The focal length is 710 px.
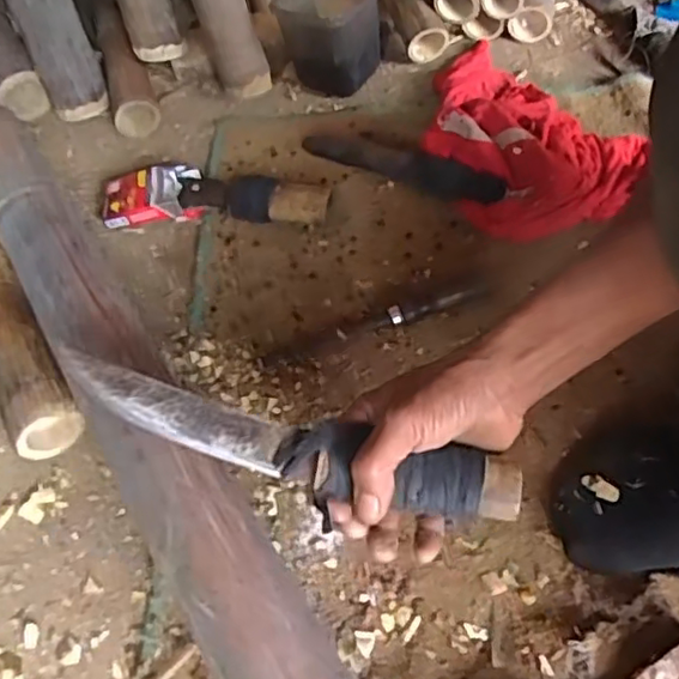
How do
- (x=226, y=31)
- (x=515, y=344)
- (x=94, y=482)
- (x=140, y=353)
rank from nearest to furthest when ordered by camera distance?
(x=515, y=344)
(x=140, y=353)
(x=94, y=482)
(x=226, y=31)

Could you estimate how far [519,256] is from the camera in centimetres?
71.0

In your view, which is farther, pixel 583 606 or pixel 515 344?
pixel 583 606

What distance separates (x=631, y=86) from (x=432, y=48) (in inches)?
10.09

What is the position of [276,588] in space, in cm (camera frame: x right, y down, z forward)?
(-3.6, 14.8, 47.1)

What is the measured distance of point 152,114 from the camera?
85.1 centimetres

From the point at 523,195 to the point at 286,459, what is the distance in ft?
1.30

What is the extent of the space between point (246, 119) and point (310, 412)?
0.43 metres

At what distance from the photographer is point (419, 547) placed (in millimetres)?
476

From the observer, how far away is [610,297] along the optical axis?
0.43 metres

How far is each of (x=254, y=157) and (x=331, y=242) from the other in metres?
0.18

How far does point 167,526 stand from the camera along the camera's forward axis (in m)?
0.48

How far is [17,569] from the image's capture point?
2.045ft

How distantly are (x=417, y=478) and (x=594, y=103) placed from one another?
58.0cm

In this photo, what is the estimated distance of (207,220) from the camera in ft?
2.60

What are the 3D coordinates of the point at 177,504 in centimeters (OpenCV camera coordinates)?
(-10.1, 10.2, 49.1)

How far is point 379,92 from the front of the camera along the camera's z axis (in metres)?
0.87

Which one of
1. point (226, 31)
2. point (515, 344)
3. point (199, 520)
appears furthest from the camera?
point (226, 31)

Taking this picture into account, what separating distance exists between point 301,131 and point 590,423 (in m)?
0.48

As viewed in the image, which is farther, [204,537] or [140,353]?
[140,353]

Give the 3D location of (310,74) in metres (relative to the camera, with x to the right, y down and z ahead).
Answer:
(-0.037, -0.338, 0.876)

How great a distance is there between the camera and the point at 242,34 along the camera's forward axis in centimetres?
82.4
